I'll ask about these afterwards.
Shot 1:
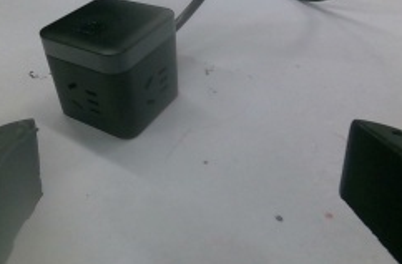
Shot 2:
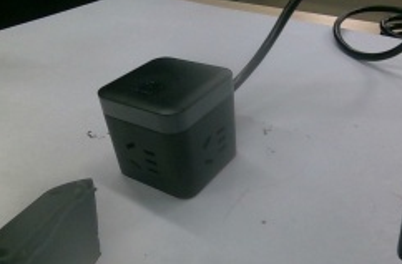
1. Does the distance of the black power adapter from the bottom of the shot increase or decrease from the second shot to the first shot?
Increase.
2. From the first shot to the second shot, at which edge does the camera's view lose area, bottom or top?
Bottom.
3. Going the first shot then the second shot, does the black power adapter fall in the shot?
Yes.
